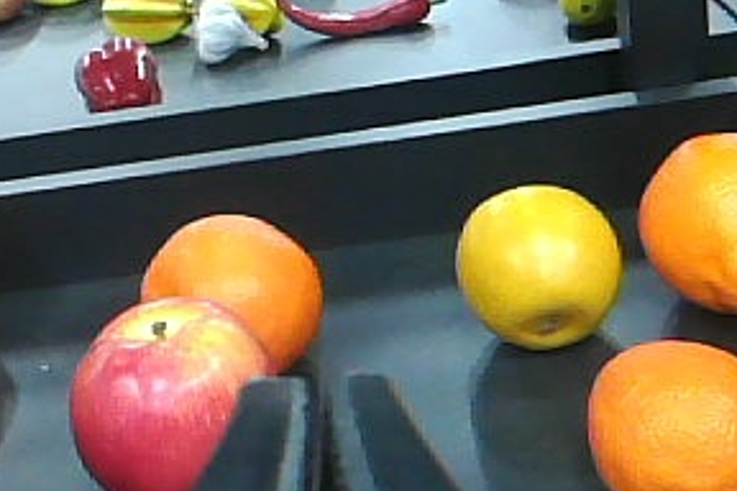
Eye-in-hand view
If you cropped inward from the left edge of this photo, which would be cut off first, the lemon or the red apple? the red apple
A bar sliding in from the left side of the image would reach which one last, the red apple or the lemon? the lemon
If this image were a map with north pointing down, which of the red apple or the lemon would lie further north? the red apple
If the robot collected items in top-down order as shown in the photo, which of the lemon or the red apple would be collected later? the red apple
